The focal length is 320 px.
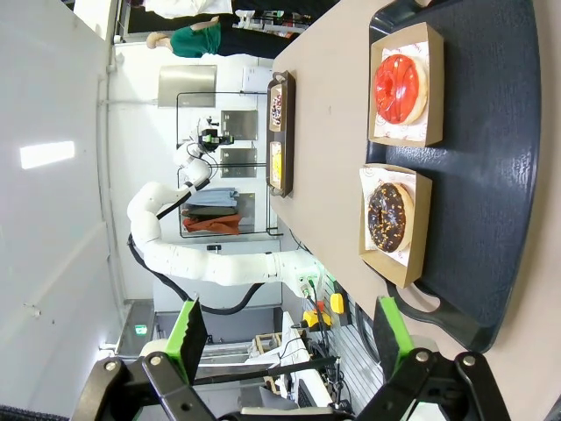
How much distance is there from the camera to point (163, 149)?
4.023 meters

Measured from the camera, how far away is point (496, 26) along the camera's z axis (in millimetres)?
219

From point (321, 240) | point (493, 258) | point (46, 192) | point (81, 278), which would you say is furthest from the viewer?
point (81, 278)

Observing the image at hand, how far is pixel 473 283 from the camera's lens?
0.286 meters

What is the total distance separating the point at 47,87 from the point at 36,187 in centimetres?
88.9

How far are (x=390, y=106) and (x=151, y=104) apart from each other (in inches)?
165.19

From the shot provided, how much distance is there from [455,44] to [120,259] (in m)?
4.791

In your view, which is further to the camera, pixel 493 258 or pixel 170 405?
pixel 493 258

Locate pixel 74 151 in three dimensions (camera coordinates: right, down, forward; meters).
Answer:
(-2.222, -0.699, 2.796)

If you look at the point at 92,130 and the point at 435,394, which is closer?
the point at 435,394

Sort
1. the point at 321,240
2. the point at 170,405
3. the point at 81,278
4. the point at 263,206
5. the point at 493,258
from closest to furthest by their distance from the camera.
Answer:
the point at 170,405
the point at 493,258
the point at 321,240
the point at 81,278
the point at 263,206

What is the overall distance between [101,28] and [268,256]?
12.842 ft

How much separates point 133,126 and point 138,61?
907mm

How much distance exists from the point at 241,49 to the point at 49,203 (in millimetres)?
2223

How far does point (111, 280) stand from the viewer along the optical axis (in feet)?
12.926

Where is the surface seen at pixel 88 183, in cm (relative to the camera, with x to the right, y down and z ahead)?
(-232.2, -40.1, 327.2)

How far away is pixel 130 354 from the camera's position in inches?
134.84

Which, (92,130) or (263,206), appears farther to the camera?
(263,206)

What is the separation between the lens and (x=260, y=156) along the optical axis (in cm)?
439.3

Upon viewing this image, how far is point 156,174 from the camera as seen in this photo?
4079 mm

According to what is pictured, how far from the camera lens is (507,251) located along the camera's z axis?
244mm

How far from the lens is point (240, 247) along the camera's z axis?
4.455 metres

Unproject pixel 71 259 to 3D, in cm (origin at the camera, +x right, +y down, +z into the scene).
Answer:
(-213.8, 41.7, 267.6)
